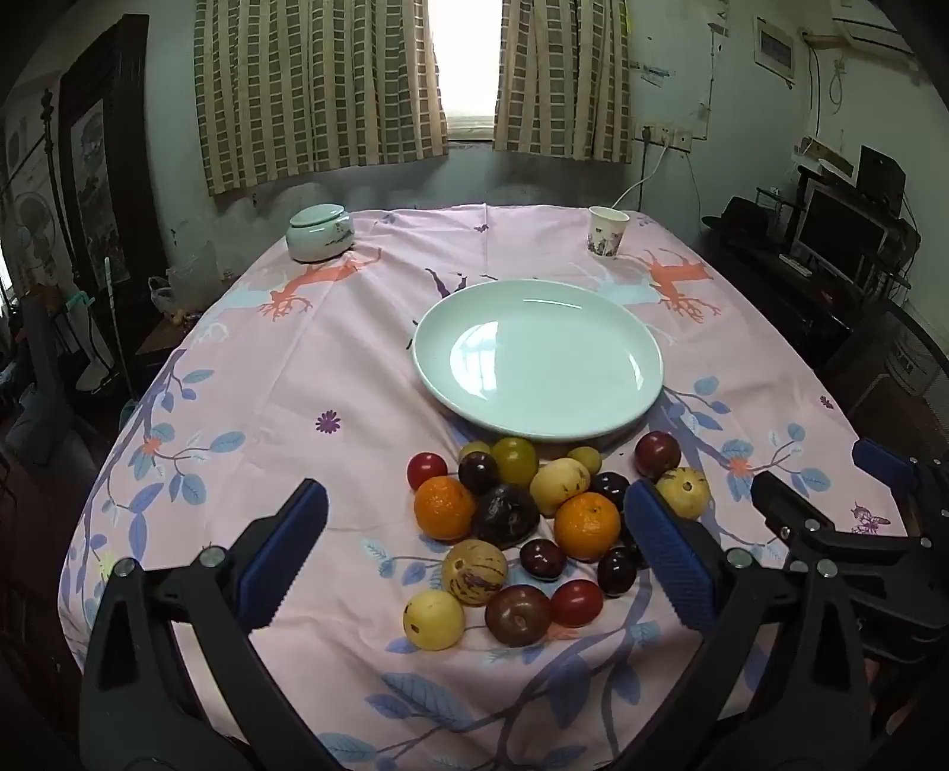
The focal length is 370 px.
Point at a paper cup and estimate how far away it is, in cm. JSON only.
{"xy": [608, 223], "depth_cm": 53.7}
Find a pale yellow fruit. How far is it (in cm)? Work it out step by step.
Pixel: (564, 477)
Edge pixels: (535, 501), (583, 464)
Size in the image = sqrt((583 - 535)^2 + (501 - 464)^2) = 61 px
Real size ≈ 4.2 cm
Distance from the camera = focal length * real size / size in the image = 370 * 4.2 / 61 = 25.5 cm
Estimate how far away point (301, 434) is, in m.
0.31
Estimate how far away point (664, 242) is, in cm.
63.6
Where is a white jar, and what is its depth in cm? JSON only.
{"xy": [321, 233], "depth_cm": 58.1}
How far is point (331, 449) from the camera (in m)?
0.30
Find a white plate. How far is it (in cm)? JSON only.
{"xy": [535, 360], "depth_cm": 38.0}
